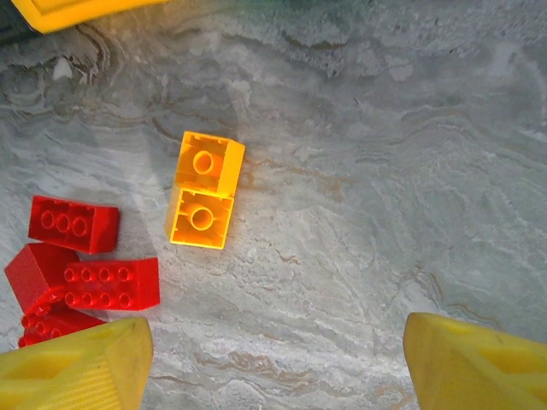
Work out how far the orange brick seen at (x=203, y=201) is from the camera's viewpoint. Measure in millimetres. Answer: 194 millimetres.
depth of the spot at (x=76, y=89) relative to the spot at (x=207, y=336), how much more
Measure in millimetres. Answer: 50 millimetres.
In the actual world, the spot at (x=76, y=89) is how far from the spot at (x=436, y=210) (millimetres)? Answer: 271 millimetres.
Can you tell me whether the spot at (x=491, y=306) or the spot at (x=111, y=260) is closer to the camera? Answer: The spot at (x=491, y=306).
